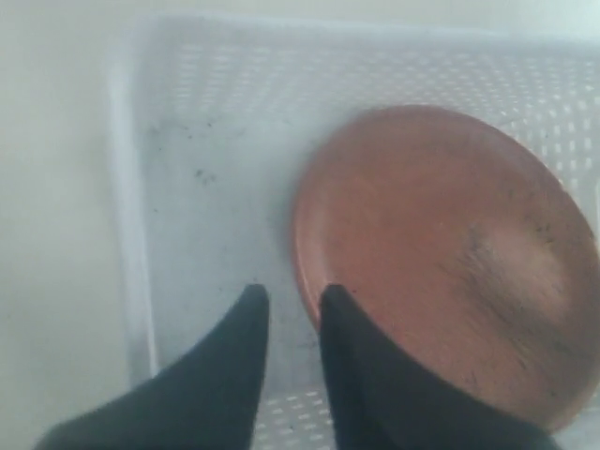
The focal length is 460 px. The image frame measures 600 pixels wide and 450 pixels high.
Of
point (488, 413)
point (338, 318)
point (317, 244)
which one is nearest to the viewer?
point (488, 413)

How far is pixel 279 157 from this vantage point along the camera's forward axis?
0.213 meters

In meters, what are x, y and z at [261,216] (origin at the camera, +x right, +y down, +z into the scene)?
(-0.017, 0.005, 0.209)

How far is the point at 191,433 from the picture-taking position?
54mm

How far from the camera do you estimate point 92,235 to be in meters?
0.195

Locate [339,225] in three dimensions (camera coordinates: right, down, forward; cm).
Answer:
(1.6, 0.8, 18.3)

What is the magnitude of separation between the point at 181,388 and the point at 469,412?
0.132 ft

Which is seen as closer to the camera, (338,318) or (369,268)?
(338,318)

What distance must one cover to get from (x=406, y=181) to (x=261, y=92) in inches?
3.03

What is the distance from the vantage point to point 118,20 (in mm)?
193

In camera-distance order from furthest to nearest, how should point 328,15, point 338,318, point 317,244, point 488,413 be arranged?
point 328,15
point 317,244
point 338,318
point 488,413

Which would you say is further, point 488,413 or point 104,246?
point 104,246

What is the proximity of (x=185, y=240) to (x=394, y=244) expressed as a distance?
0.089 metres

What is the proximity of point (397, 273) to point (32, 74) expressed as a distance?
16.8 centimetres

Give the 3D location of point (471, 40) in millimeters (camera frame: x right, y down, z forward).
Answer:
(84, -80, 228)

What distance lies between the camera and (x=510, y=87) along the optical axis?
223 millimetres

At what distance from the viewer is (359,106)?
0.227 meters

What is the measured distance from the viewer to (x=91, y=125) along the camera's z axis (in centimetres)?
19.3

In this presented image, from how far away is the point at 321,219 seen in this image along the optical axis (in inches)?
7.12

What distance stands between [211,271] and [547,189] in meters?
0.153

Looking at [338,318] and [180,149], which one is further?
[180,149]

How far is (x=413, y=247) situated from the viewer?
0.620ft
